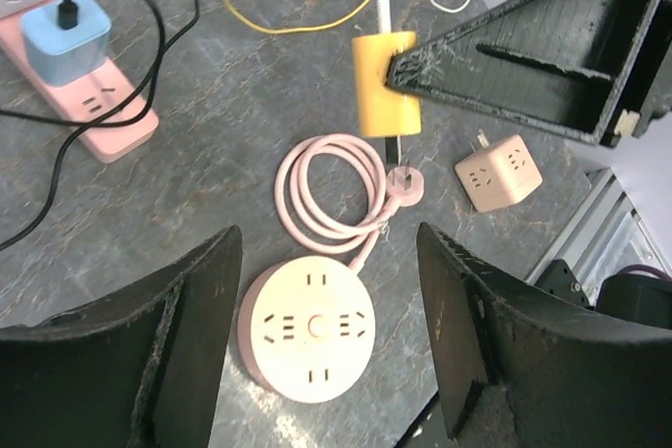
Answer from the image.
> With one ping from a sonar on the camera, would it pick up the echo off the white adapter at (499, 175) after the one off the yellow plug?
yes
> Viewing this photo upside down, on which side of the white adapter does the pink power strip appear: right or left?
right
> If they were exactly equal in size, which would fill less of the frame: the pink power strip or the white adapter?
the white adapter
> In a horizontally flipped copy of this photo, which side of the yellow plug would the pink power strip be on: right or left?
right
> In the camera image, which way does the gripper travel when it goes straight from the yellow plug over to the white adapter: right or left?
right
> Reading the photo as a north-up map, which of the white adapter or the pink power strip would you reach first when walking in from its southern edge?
the white adapter
